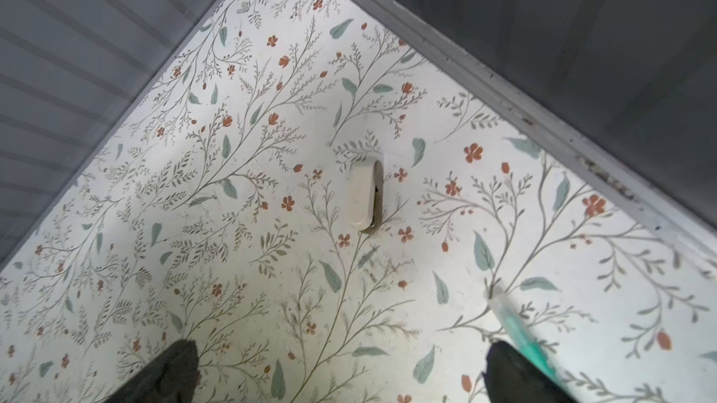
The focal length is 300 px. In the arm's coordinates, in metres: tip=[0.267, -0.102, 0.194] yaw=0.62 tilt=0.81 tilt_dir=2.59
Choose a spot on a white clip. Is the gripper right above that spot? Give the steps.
White clip: at (364, 195)
Going straight down, the gripper lands at: (425, 307)
Gap right in the picture ≈ -0.044 m
Gap up in the picture ≈ 0.090 m
Picture right, in the arm's axes = (cos(yaw), sin(yaw)) = (cos(0.62), sin(0.62)) = (0.814, 0.581)
Picture up, in the arm's axes = (-sin(yaw), cos(yaw)) = (-0.581, 0.814)
Move = gap right × picture right + gap up × picture up = -0.044 × (0.814, 0.581) + 0.090 × (-0.581, 0.814) = (-0.088, 0.048) m
New position = tip + move = (0.267, -0.102) + (-0.088, 0.048) = (0.179, -0.054) m
Length of the move = √((-0.088)² + 0.048²) = 0.100 m
Lined up (within 0.02 m)? 0.100 ≥ 0.02, so no
